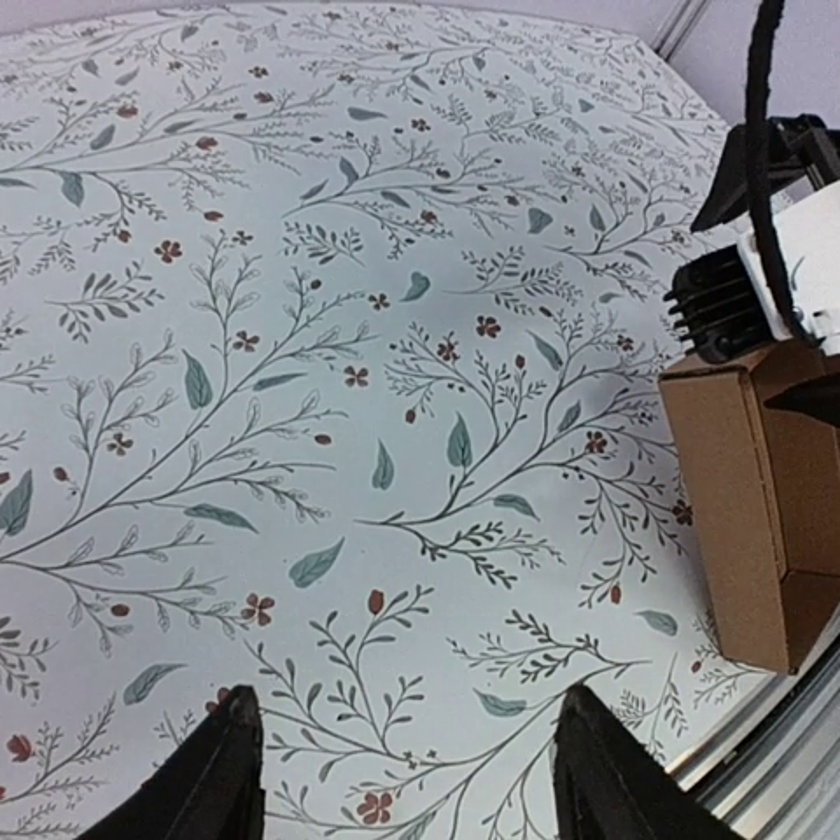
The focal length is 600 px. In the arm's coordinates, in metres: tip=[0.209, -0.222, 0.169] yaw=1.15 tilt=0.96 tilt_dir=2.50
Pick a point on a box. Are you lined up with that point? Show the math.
Box: at (805, 506)
Where the gripper would land if it went straight down: (297, 708)
Gap right in the image ≈ 0.284 m
Gap up in the image ≈ 0.097 m
Image right, in the arm's axes = (cos(yaw), sin(yaw)) = (cos(1.15), sin(1.15)) = (0.408, 0.913)
Image up, in the arm's axes = (-sin(yaw), cos(yaw)) = (-0.913, 0.408)
Move = gap right × image right + gap up × image up = 0.284 × (0.408, 0.913) + 0.097 × (-0.913, 0.408) = (0.027, 0.299) m
Goal = tip + move = (0.209, -0.222) + (0.027, 0.299) = (0.236, 0.077) m
Length of the move = √(0.027² + 0.299²) = 0.300 m
Lined up (within 0.02 m)? 0.300 ≥ 0.02, so no
